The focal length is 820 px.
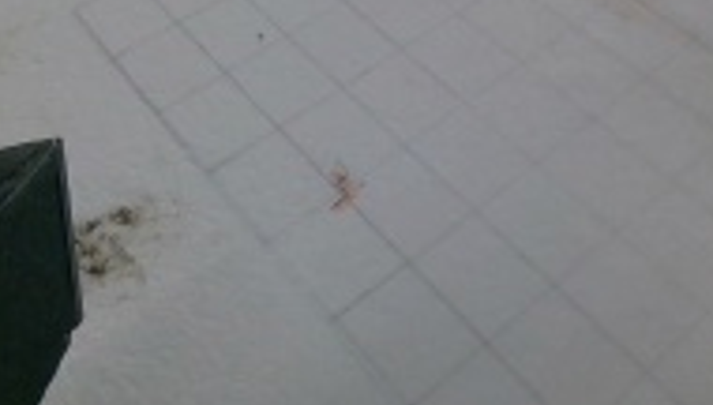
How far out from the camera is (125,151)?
194 mm

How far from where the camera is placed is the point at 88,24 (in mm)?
218

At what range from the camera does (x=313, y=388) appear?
0.161m

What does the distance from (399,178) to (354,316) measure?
0.035 m

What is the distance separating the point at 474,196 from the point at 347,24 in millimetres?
62

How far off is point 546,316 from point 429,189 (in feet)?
0.126

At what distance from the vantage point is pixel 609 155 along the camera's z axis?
0.187 m

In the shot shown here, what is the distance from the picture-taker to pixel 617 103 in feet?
0.640

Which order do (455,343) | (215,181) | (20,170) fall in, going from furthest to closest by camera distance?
(215,181) > (455,343) > (20,170)

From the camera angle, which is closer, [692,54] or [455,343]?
[455,343]

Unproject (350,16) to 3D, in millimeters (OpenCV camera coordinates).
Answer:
(-2, -50, 215)

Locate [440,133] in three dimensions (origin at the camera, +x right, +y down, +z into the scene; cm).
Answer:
(2.0, -1.7, 19.2)

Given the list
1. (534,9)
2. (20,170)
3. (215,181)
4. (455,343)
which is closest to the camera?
(20,170)

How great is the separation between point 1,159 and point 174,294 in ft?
0.278

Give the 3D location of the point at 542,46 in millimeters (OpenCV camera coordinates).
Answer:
(48, -40, 206)

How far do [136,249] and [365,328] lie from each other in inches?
2.11

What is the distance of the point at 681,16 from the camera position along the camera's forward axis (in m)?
0.209

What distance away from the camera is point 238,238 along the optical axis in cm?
18.0

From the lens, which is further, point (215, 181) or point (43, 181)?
point (215, 181)

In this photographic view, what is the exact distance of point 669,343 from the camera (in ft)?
0.532

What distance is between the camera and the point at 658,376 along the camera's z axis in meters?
0.159

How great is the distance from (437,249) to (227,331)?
47 mm
